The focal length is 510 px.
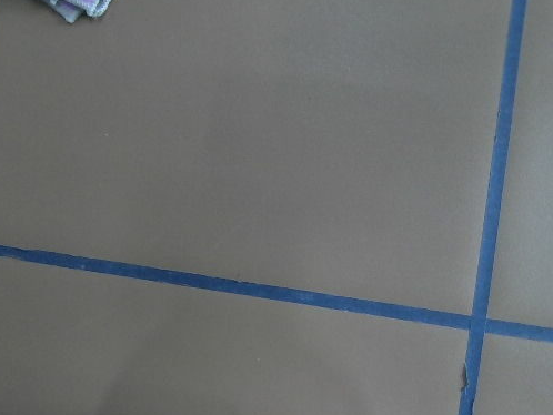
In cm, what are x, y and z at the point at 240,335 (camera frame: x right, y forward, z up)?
(-2.6, 37.1, -9.3)

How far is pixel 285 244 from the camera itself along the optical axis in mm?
375

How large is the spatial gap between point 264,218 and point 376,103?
0.118 metres

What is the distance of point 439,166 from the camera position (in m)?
0.373

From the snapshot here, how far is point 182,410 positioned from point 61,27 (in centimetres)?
30.6

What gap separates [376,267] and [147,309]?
6.74 inches

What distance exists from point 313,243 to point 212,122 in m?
0.118

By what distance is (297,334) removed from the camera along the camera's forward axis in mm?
368

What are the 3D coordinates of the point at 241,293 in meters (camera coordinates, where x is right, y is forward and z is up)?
(-0.026, 0.374, -0.063)

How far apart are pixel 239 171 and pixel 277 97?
0.205 ft

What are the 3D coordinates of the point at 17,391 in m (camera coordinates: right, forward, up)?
(-0.193, 0.376, -0.137)

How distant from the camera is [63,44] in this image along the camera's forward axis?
1.314 feet

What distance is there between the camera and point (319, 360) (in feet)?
1.199

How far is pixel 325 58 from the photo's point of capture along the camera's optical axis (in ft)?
1.268

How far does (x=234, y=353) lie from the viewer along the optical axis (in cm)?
37.0

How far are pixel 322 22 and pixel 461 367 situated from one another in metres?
0.270

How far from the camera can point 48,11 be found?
15.91 inches

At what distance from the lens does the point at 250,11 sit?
0.394 meters
